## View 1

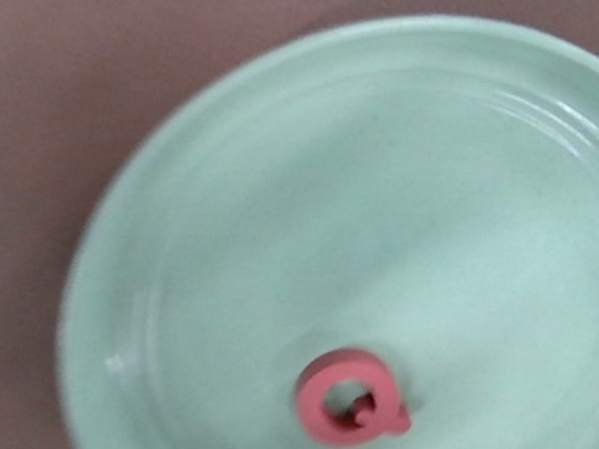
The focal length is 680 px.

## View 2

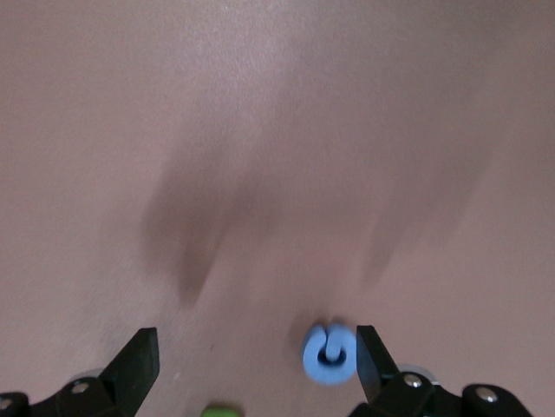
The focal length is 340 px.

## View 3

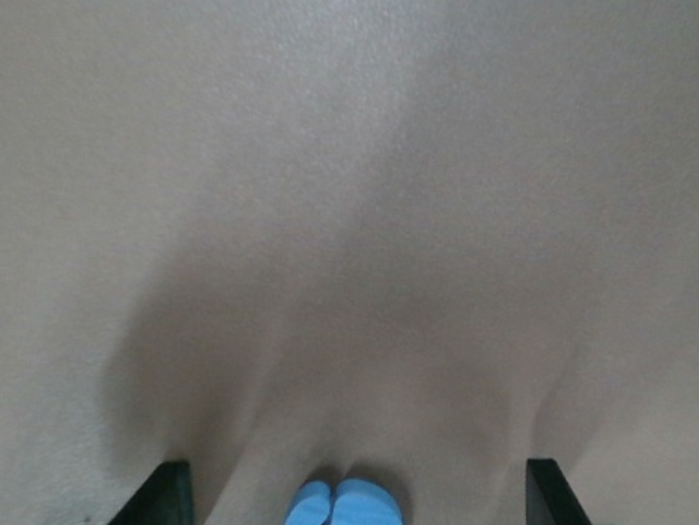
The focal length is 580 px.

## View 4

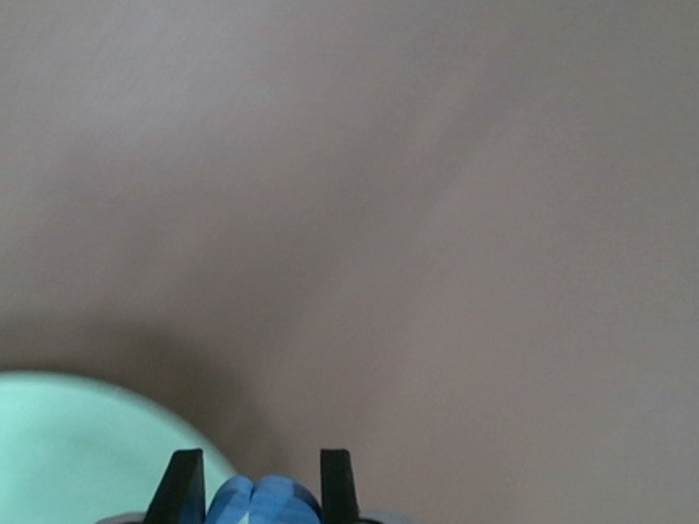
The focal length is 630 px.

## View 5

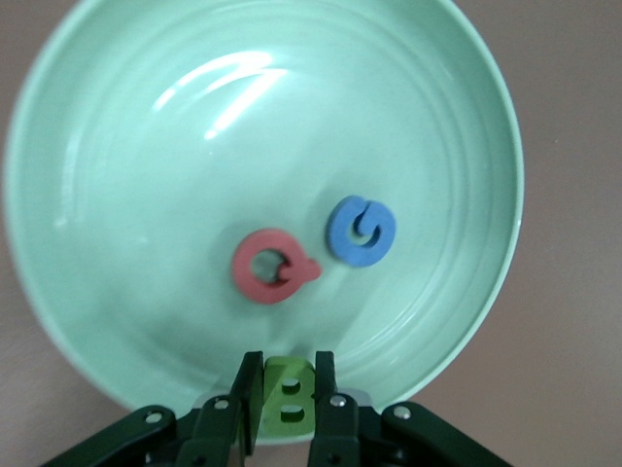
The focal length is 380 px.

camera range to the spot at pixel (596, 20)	7.1 inches.
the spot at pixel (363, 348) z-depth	7.3 inches.
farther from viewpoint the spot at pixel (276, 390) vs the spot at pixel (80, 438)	The spot at pixel (80, 438).
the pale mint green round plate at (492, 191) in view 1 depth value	7.9 inches.
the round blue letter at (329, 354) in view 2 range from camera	7.1 inches.
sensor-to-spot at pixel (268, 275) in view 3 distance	5.7 inches.
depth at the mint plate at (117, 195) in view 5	5.8 inches.
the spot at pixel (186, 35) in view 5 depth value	5.5 inches.
